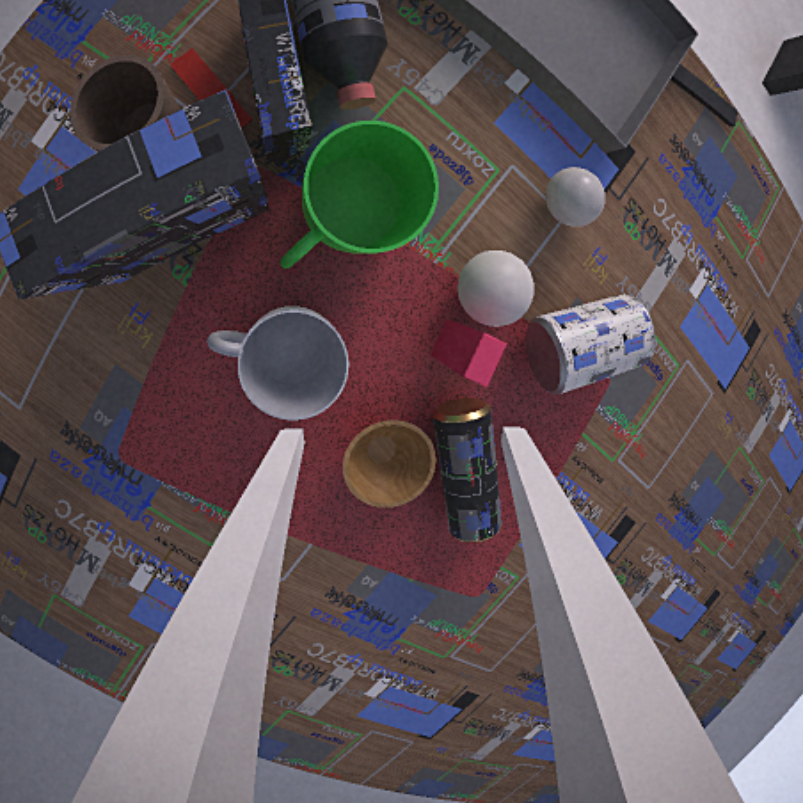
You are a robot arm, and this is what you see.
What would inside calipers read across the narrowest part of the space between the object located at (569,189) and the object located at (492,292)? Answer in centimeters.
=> 6.0 centimetres.
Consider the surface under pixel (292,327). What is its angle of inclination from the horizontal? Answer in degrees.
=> 0°.
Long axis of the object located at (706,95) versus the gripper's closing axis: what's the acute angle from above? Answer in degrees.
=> 19°.
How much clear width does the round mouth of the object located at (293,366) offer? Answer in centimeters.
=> 7.5 centimetres.
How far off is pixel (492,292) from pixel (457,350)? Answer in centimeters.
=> 5.6 centimetres.
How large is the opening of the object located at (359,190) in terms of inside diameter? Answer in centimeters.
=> 8.6 centimetres.
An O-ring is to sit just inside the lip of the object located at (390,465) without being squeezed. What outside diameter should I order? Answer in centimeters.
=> 7.4 centimetres.
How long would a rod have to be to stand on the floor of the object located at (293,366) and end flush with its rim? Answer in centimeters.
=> 8.4 centimetres.
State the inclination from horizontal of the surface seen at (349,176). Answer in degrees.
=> 0°.
